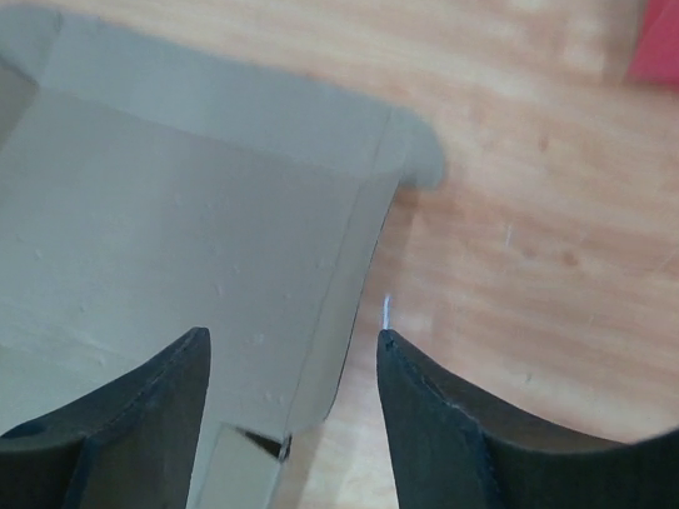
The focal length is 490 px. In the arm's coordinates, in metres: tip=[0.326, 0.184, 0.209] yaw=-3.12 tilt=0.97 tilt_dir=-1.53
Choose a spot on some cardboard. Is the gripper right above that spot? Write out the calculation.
Cardboard: at (115, 190)
Spot straight below the gripper: (293, 330)
Offset right in the image ≈ -0.125 m
Offset up in the image ≈ 0.097 m
Image right, in the arm's axes = (cos(yaw), sin(yaw)) = (cos(-3.12), sin(-3.12)) = (-1.000, -0.022)
Image up, in the arm's axes = (-sin(yaw), cos(yaw)) = (0.022, -1.000)
Move = offset right · image right + offset up · image up = -0.125 · (-1.000, -0.022) + 0.097 · (0.022, -1.000) = (0.127, -0.094) m
Target = tip + move = (0.326, 0.184) + (0.127, -0.094) = (0.453, 0.090) m
Distance to move = √(0.127² + (-0.094)²) = 0.158 m
Lined up (within 0.02 m)? 0.158 ≥ 0.02, so no
